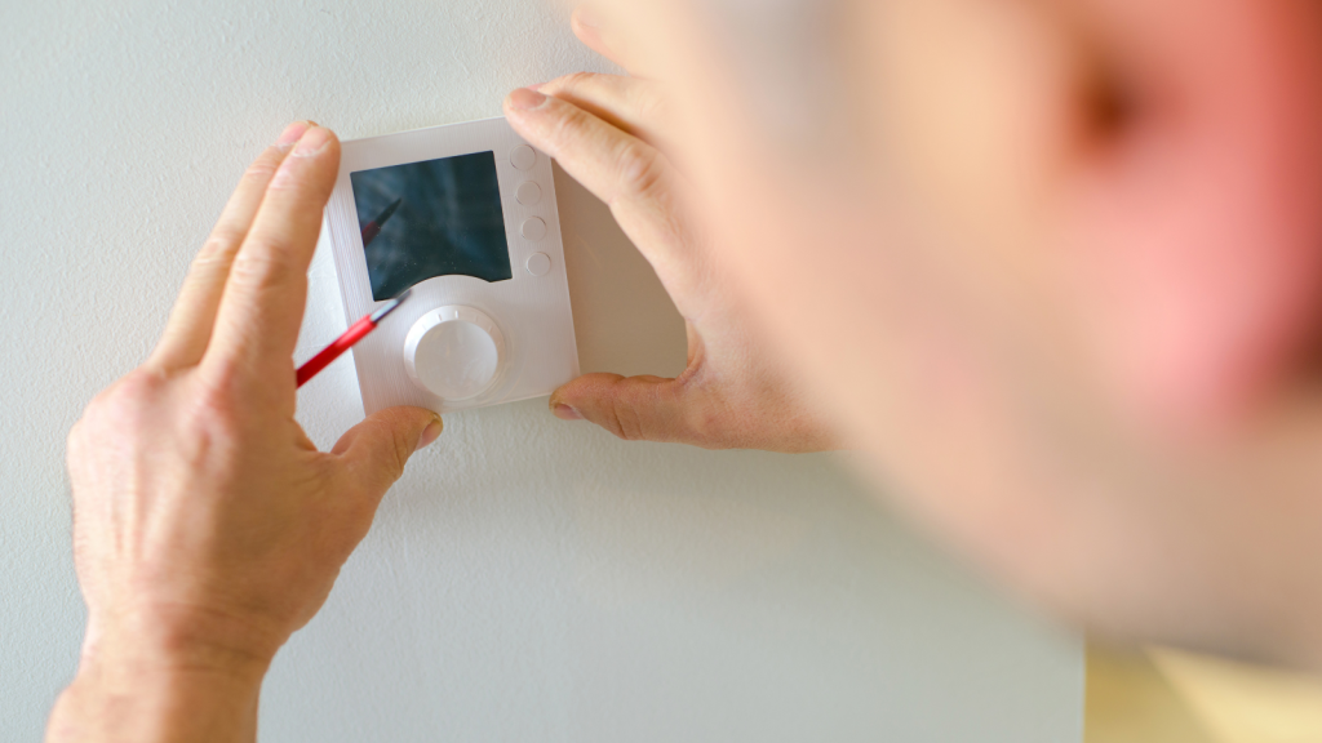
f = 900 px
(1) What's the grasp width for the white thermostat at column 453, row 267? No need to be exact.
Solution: 0.08m
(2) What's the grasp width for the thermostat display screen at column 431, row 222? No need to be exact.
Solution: 0.05m
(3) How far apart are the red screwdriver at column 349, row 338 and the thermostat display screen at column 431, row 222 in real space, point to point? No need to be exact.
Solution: 0.05m
